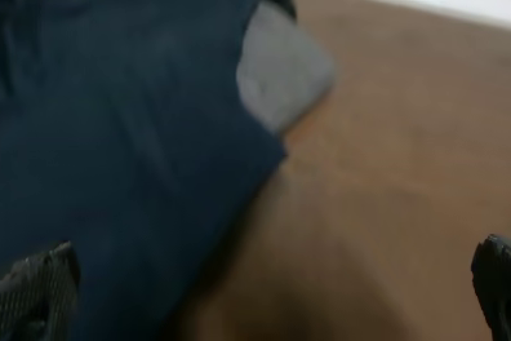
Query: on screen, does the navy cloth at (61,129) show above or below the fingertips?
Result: Above.
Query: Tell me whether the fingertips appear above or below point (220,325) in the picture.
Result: Above.
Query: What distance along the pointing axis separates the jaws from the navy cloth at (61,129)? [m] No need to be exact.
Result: 0.13 m.
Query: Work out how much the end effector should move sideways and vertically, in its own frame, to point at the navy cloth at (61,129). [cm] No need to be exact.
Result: 12 cm to the left, 4 cm down.
